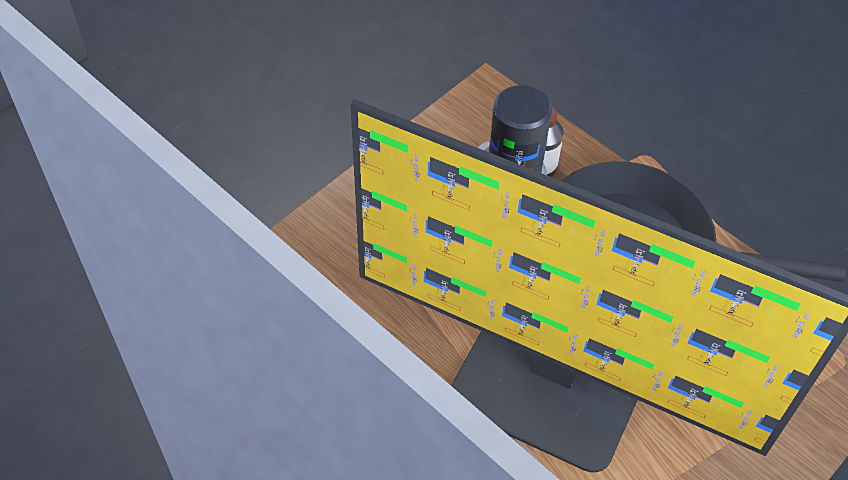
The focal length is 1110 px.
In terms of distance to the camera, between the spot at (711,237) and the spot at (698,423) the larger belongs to the spot at (711,237).
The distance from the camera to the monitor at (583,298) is 1.22 meters.
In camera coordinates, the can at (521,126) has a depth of 1.23 meters.
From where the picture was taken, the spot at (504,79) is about 1.73 meters away.
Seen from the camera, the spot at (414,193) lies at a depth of 1.22 meters.
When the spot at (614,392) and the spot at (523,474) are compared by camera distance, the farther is the spot at (614,392).
